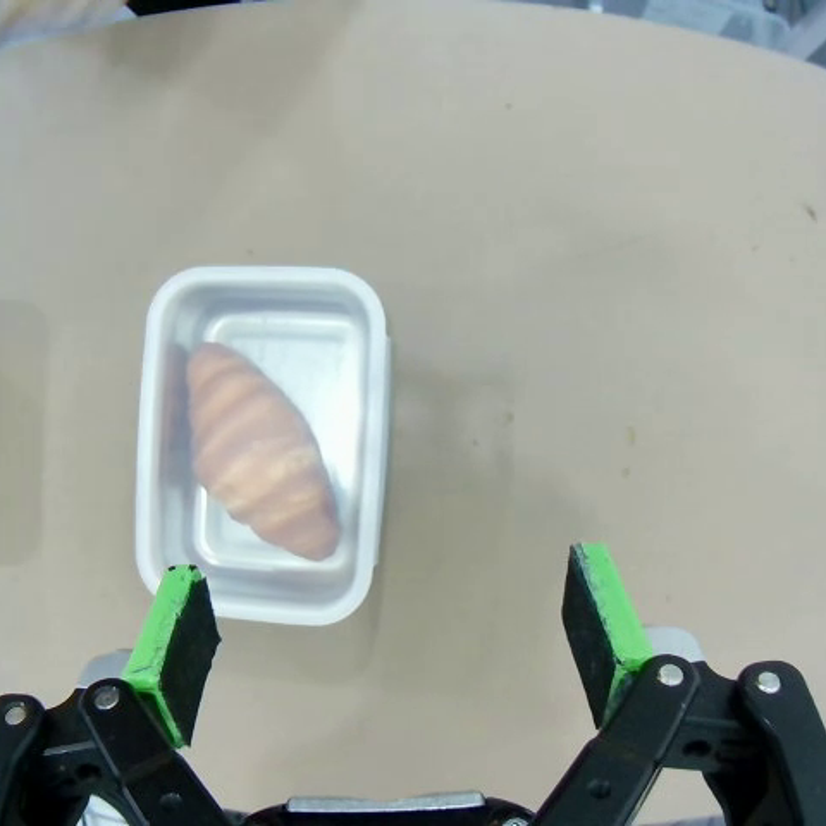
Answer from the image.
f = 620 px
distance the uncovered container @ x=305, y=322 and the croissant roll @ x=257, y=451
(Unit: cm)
9.0cm
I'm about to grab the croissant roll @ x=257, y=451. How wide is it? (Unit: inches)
2.7in
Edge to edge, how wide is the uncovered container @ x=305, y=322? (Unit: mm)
147mm
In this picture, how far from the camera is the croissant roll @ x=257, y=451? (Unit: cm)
34.7cm
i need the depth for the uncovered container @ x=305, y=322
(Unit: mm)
385mm
